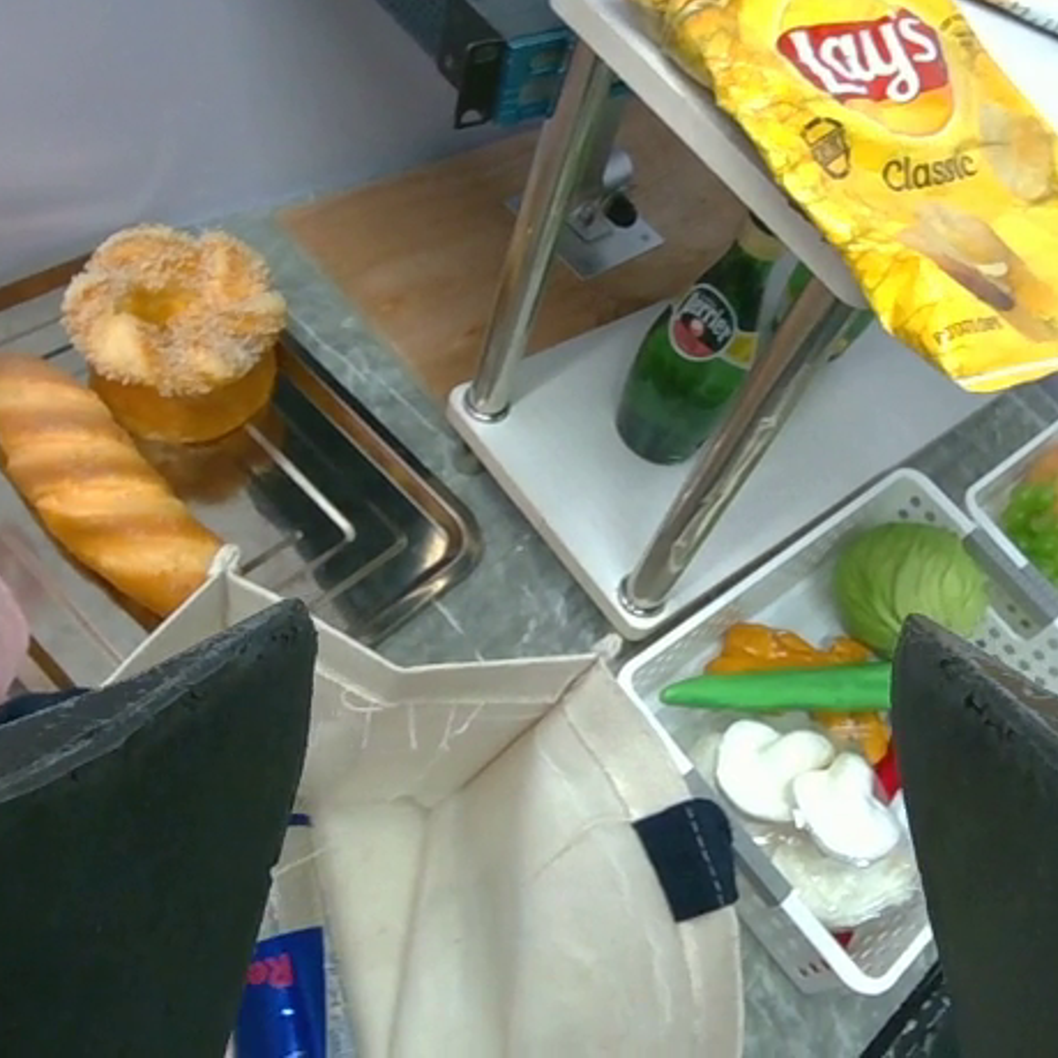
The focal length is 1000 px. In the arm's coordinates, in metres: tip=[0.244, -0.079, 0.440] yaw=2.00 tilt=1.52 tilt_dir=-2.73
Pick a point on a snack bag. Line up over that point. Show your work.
Snack bag: pixel (1017, 284)
Spot straight below the gripper: (394, 1026)
Offset right in the picture: about 0.174 m
Offset up in the picture: about 0.221 m
Picture right, in the arm's axes = (cos(yaw), sin(yaw)) = (cos(2.00), sin(2.00)) = (-0.416, 0.909)
Picture up, in the arm's axes = (-sin(yaw), cos(yaw)) = (-0.909, -0.416)
Move = offset right * picture right + offset up * picture up = 0.174 * (-0.416, 0.909) + 0.221 * (-0.909, -0.416) = (-0.273, 0.066) m
Goal = tip + move = (0.244, -0.079) + (-0.273, 0.066) = (-0.029, -0.013) m
Distance to move = sqrt((-0.273)^2 + 0.066^2) = 0.281 m
Lined up already (within 0.02 m)? 0.281 >= 0.02, so no
